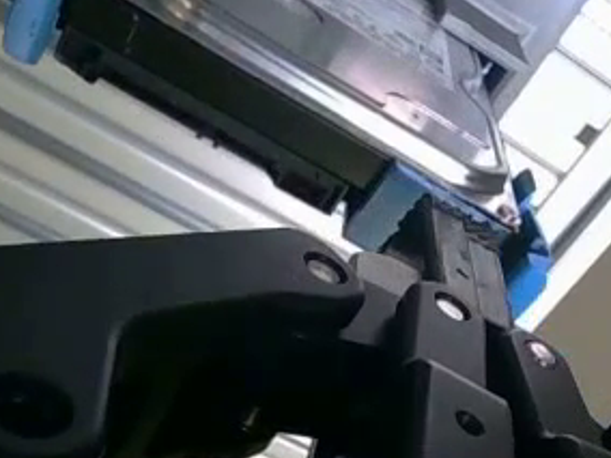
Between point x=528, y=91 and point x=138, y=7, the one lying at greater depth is point x=528, y=91.
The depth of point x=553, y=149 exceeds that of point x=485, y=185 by 15.2 cm.
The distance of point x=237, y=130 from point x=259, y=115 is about 0.6 cm.
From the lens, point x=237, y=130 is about 17.5 cm away.
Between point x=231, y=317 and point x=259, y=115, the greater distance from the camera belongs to point x=259, y=115.
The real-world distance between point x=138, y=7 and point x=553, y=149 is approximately 21.1 cm.
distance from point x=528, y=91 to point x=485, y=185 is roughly 15.5 cm
